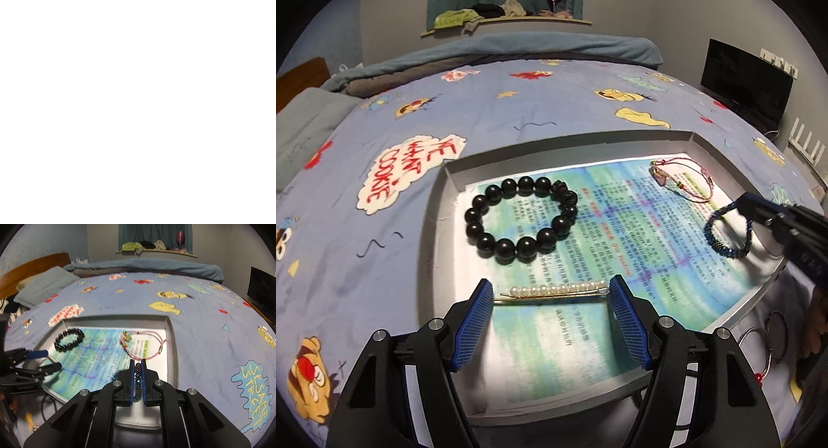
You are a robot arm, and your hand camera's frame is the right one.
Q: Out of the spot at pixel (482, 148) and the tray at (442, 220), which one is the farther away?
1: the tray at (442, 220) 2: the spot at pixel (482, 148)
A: 2: the spot at pixel (482, 148)
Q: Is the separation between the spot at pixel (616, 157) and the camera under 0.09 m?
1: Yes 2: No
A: 2: No
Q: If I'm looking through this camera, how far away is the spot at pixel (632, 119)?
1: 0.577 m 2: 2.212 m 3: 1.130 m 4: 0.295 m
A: 4: 0.295 m
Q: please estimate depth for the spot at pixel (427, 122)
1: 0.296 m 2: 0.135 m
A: 1: 0.296 m
